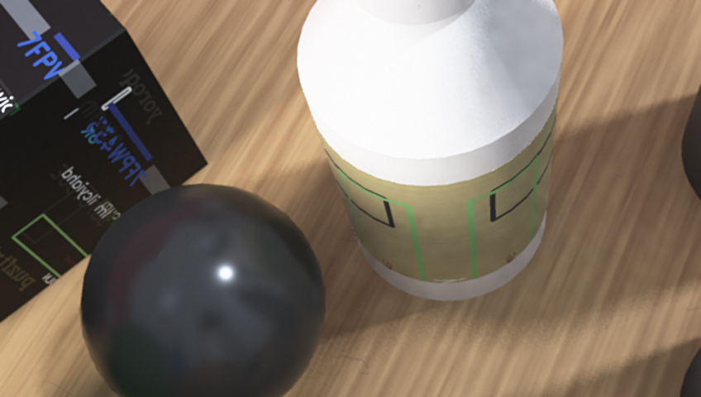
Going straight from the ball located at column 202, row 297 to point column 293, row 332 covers 3 cm.
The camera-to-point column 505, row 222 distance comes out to 23 cm.
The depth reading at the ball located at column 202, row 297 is 21 cm.
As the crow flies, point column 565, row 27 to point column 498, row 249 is 10 cm.
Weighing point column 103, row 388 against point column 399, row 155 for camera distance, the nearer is point column 399, row 155.
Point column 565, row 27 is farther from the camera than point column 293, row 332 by 8 cm.
